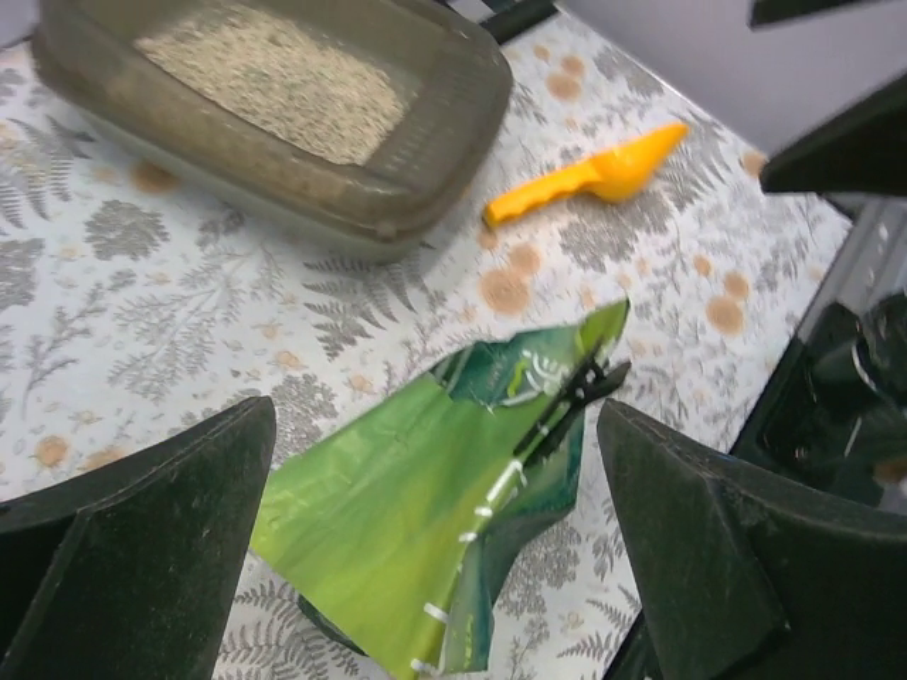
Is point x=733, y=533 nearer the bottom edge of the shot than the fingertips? yes
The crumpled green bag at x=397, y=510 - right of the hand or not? no
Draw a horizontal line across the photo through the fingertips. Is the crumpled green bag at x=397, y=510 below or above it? below
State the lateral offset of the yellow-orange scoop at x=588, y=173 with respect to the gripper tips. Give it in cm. right: 13.6 cm
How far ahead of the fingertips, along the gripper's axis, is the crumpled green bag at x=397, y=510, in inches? 0.9 in
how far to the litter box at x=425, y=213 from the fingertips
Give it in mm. 292 mm
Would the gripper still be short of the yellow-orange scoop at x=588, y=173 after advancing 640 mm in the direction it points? no
